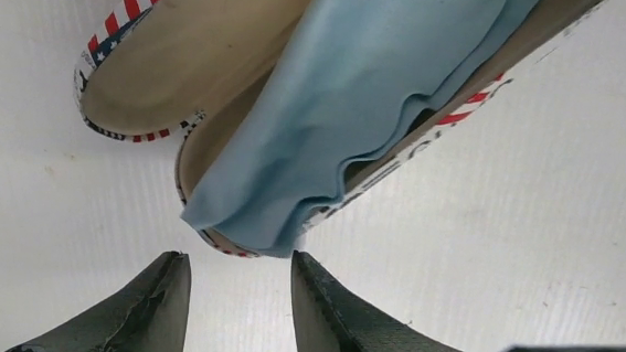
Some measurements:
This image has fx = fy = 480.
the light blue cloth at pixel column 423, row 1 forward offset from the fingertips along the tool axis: 74 mm
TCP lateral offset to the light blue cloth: right: 58 mm
